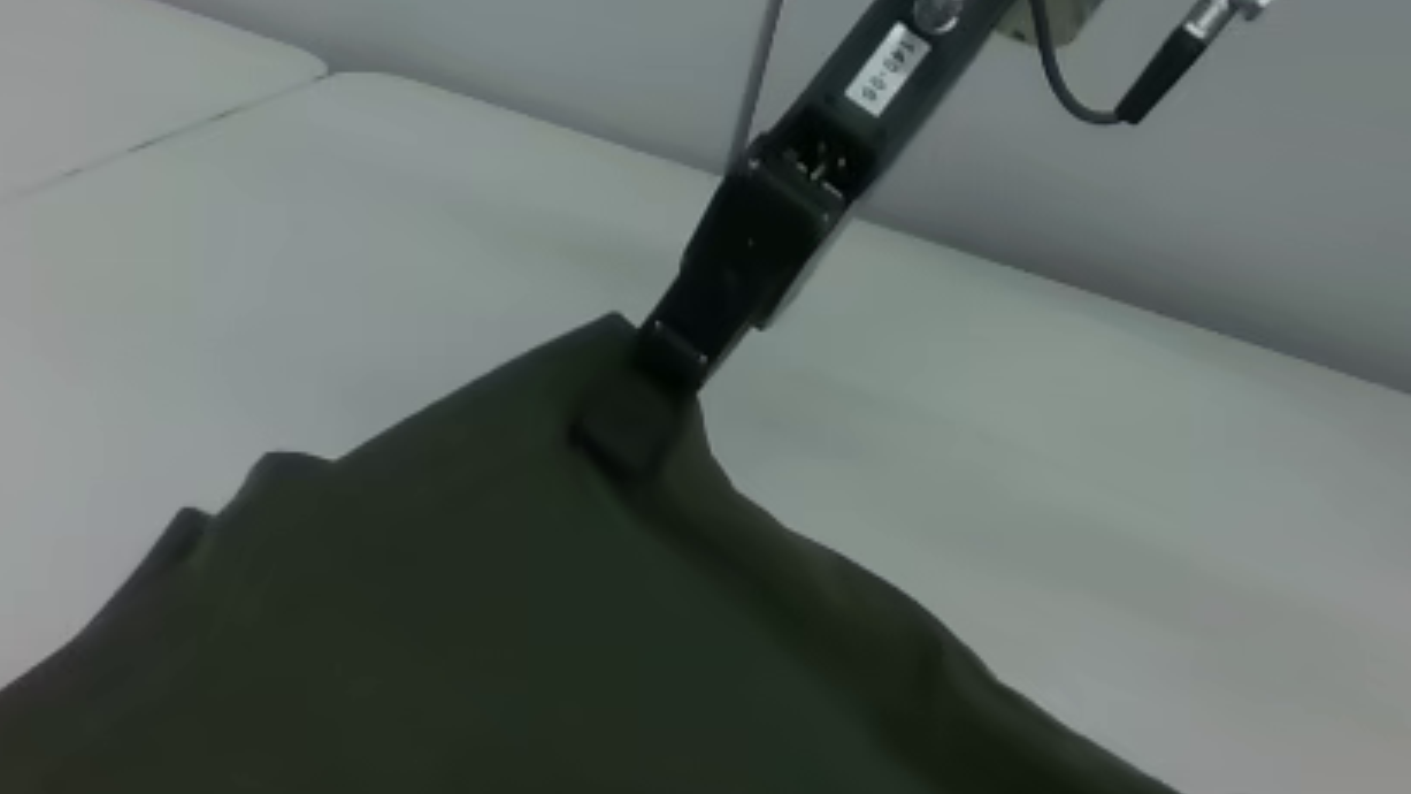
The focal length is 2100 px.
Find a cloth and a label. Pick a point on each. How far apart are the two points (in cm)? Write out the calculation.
Cloth: pixel (477, 761), depth ≈ 45.2 cm
Label: pixel (909, 50), depth ≈ 49.3 cm
Difference in the image plane ≈ 18.7 cm
Depth difference = 49.3 - 45.2 = 4.1 cm
Total distance = √(difference in the image plane² + depth difference²) = √(18.7² + 4.1²) = 19.1 cm
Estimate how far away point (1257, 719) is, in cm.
54.4
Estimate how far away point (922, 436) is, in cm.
67.1
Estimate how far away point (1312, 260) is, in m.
0.81
